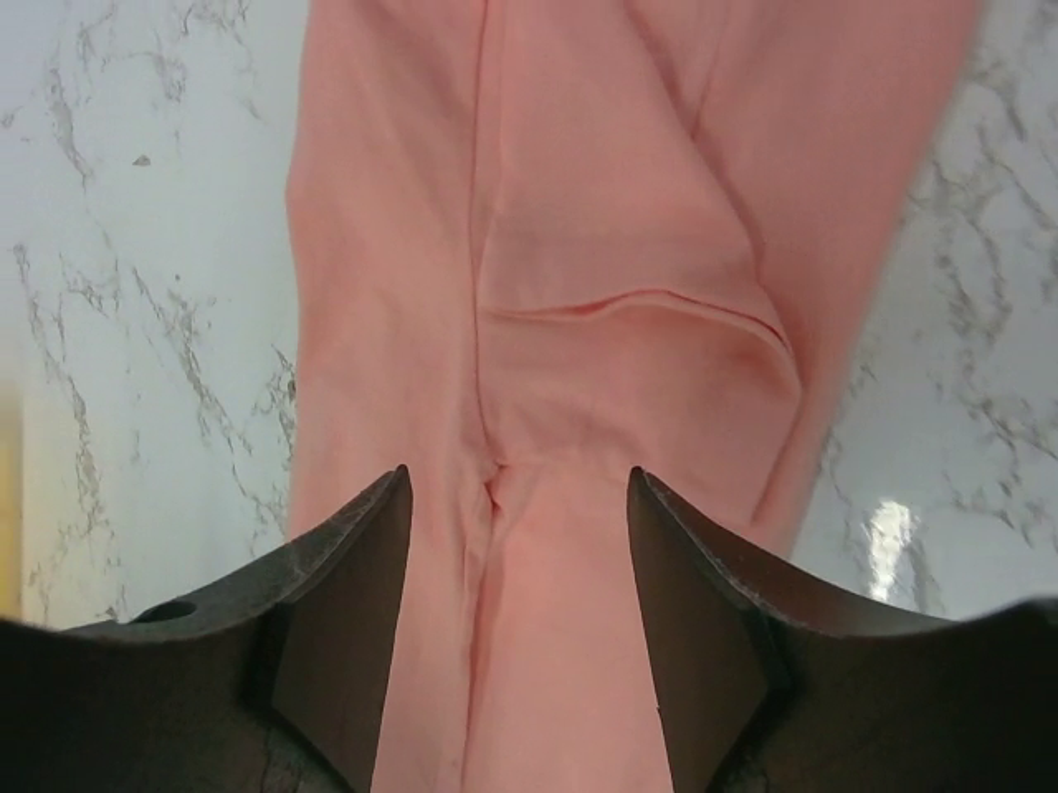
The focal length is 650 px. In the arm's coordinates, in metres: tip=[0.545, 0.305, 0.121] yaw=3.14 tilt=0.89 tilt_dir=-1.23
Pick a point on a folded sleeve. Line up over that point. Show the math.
Folded sleeve: at (629, 364)
Where the gripper would land: (621, 442)
Gap right in the picture: about 0.004 m
Gap up in the picture: about 0.029 m
Picture right, in the arm's axes = (cos(yaw), sin(yaw)) = (cos(3.14), sin(3.14)) = (-1.000, 0.002)
Picture up, in the arm's axes = (-sin(yaw), cos(yaw)) = (-0.002, -1.000)
Move = gap right * picture right + gap up * picture up = 0.004 * (-1.000, 0.002) + 0.029 * (-0.002, -1.000) = (-0.004, -0.029) m
Goal = tip + move = (0.545, 0.305) + (-0.004, -0.029) = (0.541, 0.276) m
Distance to move = sqrt((-0.004)^2 + (-0.029)^2) = 0.029 m
Lined up already (within 0.02 m)? 0.029 >= 0.02, so no
